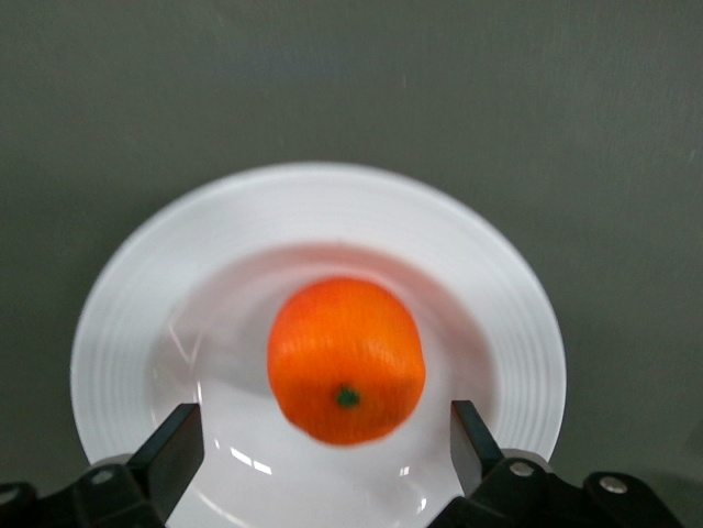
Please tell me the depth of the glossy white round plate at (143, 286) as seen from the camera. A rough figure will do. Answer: ~17 cm
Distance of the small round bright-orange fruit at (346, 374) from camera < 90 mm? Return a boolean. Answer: false
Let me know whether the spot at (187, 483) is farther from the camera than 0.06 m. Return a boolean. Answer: true
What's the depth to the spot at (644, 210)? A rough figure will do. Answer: ~20 cm
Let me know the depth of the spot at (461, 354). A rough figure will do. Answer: ~20 cm
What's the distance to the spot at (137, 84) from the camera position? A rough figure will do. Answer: ~18 cm
